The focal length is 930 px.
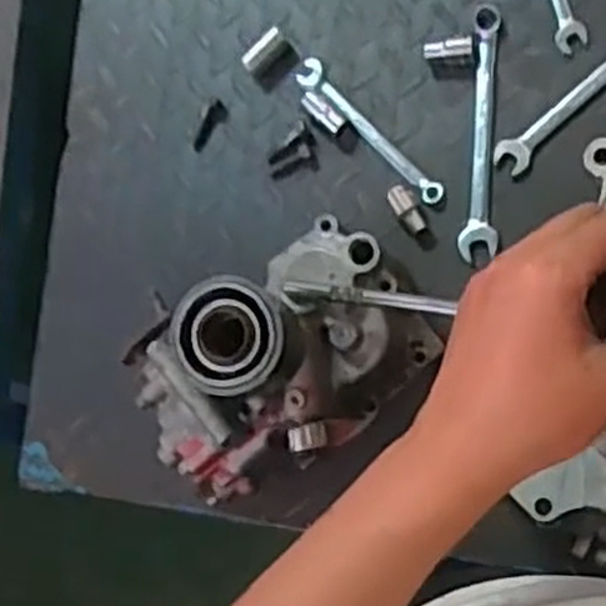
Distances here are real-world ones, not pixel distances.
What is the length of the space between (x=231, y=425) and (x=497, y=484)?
0.319m

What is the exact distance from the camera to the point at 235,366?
1.984 feet

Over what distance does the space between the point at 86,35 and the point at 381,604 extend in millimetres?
631

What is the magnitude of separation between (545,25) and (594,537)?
1.309 ft

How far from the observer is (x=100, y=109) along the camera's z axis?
2.796ft

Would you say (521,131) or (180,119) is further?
(180,119)

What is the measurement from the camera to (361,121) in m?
0.780

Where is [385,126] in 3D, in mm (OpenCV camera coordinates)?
(69, -136, 774)

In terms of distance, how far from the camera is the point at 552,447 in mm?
360

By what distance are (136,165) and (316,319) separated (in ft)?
0.838

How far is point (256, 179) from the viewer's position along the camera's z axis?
0.804 m

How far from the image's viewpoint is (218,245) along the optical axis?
0.804 meters

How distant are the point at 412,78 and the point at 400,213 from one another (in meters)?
0.111

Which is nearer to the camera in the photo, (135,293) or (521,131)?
(521,131)

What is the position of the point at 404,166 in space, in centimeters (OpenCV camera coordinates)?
(8.3, -10.5, 76.4)

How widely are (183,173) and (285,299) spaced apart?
0.202 m

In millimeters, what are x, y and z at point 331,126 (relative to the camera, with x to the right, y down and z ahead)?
(27, -134, 771)

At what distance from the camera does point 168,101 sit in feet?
2.751

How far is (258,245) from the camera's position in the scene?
2.608 feet

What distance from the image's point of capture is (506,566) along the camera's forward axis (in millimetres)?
684
